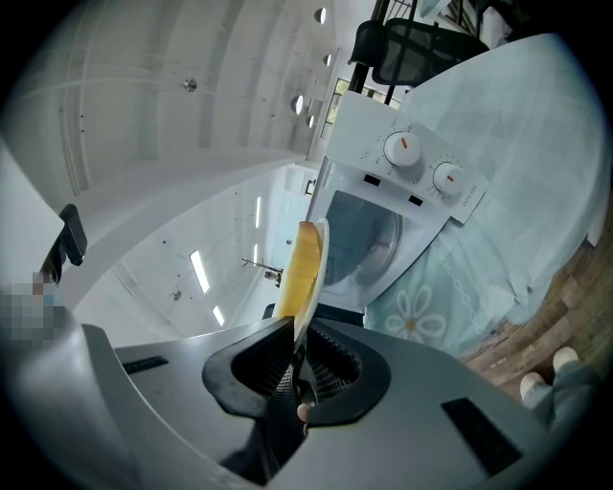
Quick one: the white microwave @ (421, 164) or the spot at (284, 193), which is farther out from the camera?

the spot at (284, 193)

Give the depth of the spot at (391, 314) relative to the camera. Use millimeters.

approximately 288 millimeters

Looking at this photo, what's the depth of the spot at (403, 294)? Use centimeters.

approximately 27 centimeters

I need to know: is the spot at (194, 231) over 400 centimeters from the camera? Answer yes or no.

no

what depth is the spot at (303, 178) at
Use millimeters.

approximately 4741 millimeters

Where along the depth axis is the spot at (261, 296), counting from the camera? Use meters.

approximately 5.09 meters

